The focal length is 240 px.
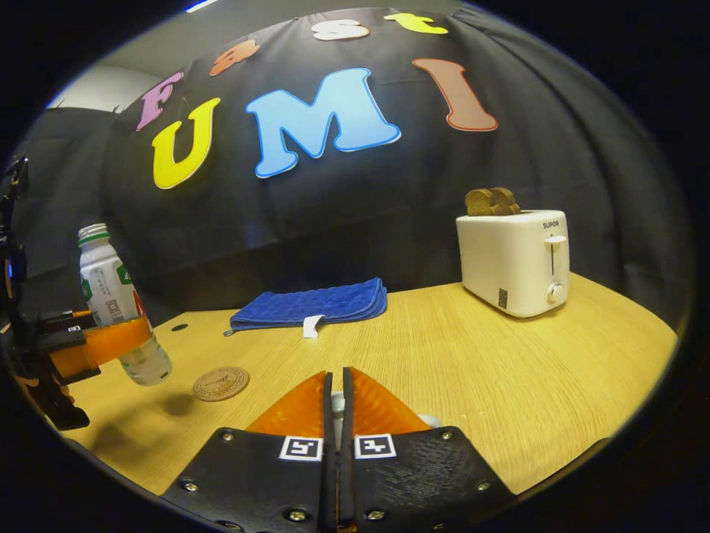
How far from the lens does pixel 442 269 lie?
19.34 inches

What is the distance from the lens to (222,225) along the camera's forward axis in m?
0.517

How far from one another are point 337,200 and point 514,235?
0.354 meters

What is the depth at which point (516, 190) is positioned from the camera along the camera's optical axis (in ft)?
1.469

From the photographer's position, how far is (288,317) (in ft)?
1.307

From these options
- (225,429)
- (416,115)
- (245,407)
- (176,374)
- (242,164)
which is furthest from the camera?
(242,164)

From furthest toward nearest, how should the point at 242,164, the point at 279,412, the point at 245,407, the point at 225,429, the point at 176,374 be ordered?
the point at 242,164 → the point at 176,374 → the point at 245,407 → the point at 279,412 → the point at 225,429

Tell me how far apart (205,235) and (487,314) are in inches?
25.72

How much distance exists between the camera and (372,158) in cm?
45.7

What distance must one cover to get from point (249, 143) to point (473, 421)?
685mm

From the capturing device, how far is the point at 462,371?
0.609 ft

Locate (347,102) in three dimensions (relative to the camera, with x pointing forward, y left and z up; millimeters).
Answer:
(438, 4, 449)

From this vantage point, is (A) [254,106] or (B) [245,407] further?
(A) [254,106]

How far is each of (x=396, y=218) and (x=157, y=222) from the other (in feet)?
2.262

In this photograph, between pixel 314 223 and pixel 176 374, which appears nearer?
pixel 176 374

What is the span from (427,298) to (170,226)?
2.334 ft

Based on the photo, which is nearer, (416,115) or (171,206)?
(416,115)

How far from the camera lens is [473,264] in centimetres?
36.1

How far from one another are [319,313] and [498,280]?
293 mm

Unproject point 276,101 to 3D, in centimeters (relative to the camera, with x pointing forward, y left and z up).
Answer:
(44.8, 18.7, 50.0)

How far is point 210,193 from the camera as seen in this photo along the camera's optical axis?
1.639 feet

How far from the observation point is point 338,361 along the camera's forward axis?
10.01 inches

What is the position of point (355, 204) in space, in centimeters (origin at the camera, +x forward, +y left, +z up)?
(47.8, -0.3, 14.7)
